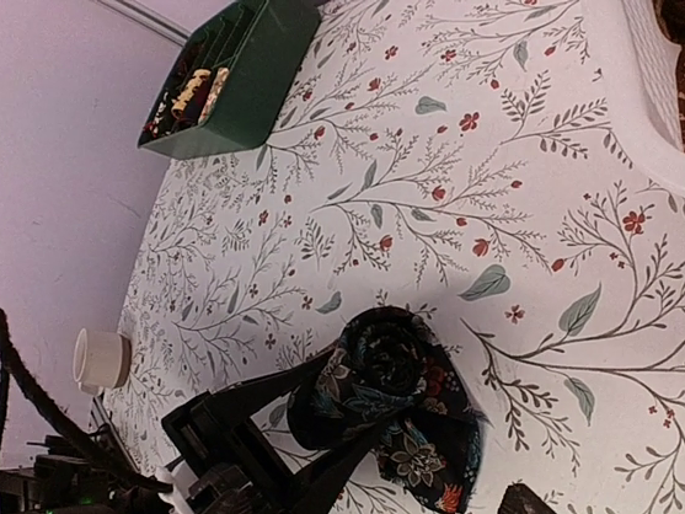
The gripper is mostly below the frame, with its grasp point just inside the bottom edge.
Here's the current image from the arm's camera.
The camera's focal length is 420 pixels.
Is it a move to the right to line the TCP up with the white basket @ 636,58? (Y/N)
Y
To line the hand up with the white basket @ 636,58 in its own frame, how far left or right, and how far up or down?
right: 99 mm and up: 116 mm
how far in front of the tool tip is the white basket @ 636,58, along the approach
about 81 mm
